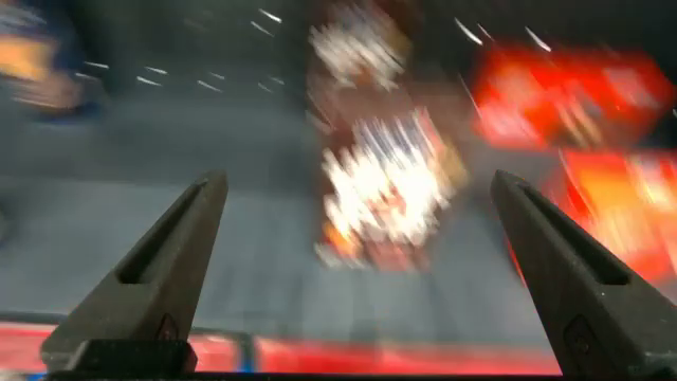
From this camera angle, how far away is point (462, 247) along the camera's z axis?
0.315m

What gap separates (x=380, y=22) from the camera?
34.1cm

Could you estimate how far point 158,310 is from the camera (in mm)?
73

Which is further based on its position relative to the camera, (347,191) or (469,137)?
(469,137)

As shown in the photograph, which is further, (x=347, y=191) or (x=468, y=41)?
(x=468, y=41)

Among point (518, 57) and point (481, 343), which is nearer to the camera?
point (481, 343)

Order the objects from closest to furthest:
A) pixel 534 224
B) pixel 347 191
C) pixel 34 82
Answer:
1. pixel 534 224
2. pixel 347 191
3. pixel 34 82

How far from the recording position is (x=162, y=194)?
0.340 metres

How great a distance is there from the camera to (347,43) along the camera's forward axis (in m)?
0.354

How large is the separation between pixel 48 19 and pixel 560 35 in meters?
0.550

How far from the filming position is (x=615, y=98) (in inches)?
15.01

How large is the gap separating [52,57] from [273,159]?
0.250 metres

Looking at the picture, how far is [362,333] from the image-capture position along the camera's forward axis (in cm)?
26.0

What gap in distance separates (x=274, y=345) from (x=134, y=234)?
0.164m

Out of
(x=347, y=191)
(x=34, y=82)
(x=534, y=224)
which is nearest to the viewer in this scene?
(x=534, y=224)

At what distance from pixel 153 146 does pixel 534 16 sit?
0.441 m

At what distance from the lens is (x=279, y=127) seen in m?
0.416

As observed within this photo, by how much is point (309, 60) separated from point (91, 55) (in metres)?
0.267

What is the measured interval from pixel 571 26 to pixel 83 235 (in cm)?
53.8

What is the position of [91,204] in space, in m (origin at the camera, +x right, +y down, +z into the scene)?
(-0.234, 0.014, 0.326)

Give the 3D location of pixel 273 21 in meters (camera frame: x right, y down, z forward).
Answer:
(-0.072, -0.189, 0.387)

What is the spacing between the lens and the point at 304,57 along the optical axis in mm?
414

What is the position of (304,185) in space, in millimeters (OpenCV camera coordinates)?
(-34, -4, 358)
